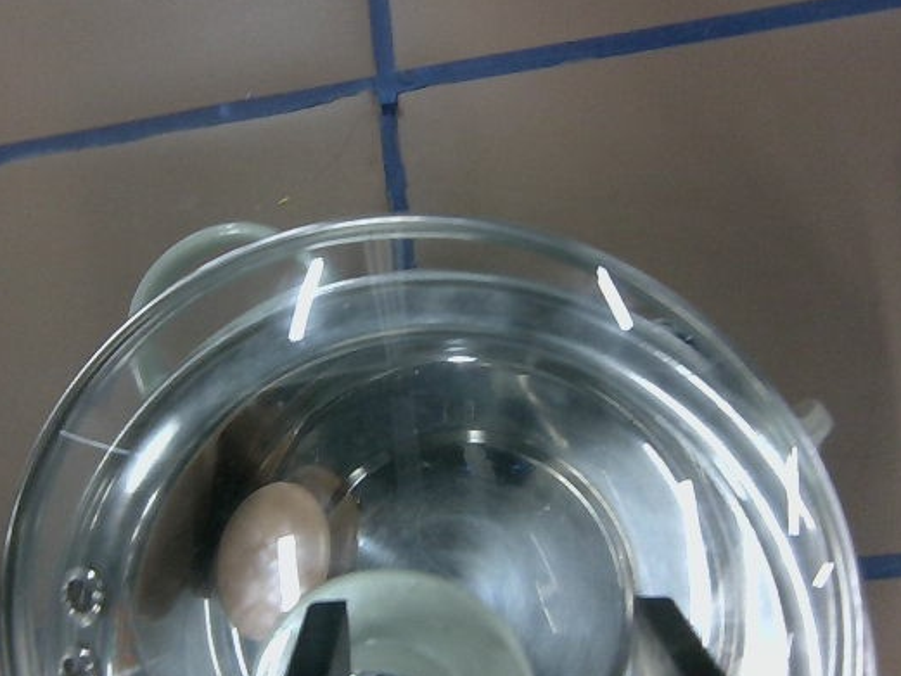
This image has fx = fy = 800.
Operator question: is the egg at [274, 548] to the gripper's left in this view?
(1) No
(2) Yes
2
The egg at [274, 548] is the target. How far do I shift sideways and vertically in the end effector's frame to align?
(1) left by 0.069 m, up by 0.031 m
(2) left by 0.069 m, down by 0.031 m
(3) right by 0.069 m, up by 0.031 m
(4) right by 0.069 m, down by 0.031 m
2
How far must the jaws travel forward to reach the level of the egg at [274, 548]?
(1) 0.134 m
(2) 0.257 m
1
